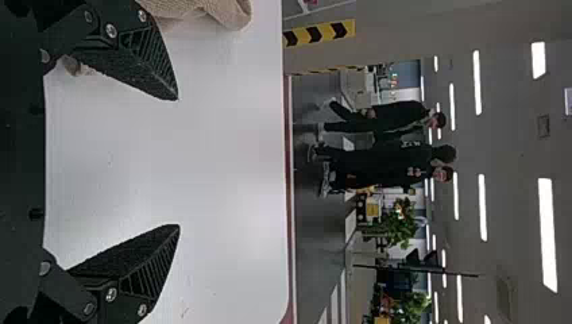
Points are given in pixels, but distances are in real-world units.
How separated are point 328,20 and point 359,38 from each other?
0.914 ft

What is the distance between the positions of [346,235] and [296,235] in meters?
3.75

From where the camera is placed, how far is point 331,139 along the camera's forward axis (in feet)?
17.87

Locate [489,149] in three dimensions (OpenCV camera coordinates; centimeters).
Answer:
(352.4, -20.6, 515.4)

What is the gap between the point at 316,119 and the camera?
4319 mm

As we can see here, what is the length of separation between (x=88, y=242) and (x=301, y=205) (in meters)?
3.30

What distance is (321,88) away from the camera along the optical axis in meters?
4.81

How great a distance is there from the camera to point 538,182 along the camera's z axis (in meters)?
3.37

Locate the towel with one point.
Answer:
[230,10]

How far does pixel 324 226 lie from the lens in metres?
4.61

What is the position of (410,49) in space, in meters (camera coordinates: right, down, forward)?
(1.009, -0.935, 2.443)

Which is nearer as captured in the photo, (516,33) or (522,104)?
(516,33)

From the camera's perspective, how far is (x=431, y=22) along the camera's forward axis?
78.94 inches

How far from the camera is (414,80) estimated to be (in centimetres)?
1036.8

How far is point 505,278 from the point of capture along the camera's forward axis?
4499 millimetres

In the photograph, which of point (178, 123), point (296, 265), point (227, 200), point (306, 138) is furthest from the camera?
point (306, 138)

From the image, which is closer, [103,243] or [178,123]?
[103,243]

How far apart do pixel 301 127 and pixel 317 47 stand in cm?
130.4
